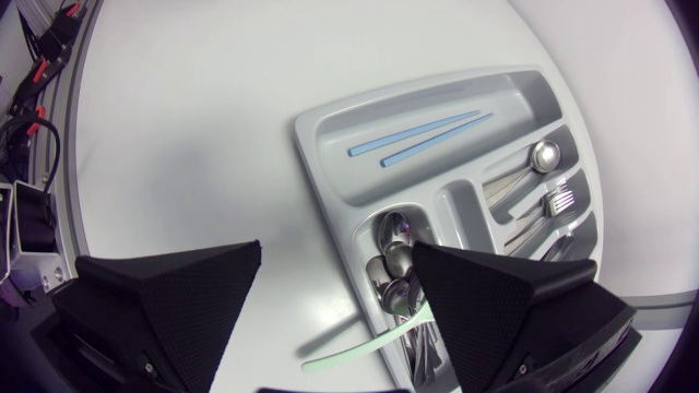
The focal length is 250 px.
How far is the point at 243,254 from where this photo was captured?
8.5 centimetres

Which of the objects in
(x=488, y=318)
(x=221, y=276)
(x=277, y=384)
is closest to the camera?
(x=488, y=318)

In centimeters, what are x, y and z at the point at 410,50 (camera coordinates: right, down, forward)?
(8.6, -16.2, 26.2)

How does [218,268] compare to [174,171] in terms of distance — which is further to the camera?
[174,171]

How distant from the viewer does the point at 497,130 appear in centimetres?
26.1

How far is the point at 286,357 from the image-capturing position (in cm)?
17.1

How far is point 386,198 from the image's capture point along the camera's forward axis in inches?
6.95

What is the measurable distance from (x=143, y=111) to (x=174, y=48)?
0.085 m

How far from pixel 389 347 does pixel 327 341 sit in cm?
5.4

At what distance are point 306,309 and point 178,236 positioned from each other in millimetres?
124

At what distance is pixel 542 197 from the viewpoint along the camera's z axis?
25.2cm

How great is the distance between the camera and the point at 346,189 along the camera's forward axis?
21.0cm

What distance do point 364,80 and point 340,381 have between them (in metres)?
0.294

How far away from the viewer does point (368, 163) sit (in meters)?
0.218

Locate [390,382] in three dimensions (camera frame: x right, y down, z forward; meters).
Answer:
(0.049, 0.193, 0.180)

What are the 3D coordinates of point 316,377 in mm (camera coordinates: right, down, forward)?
(-21, 172, 171)

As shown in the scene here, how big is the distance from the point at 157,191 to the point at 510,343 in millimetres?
248

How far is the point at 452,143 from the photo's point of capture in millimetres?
241

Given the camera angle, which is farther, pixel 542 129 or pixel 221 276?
pixel 542 129

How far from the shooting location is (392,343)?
0.527ft

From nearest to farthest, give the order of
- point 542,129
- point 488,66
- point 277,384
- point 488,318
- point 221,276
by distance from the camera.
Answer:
point 488,318 < point 221,276 < point 277,384 < point 542,129 < point 488,66

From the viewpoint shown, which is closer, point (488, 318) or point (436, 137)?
point (488, 318)

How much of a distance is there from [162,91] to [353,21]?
0.233 metres
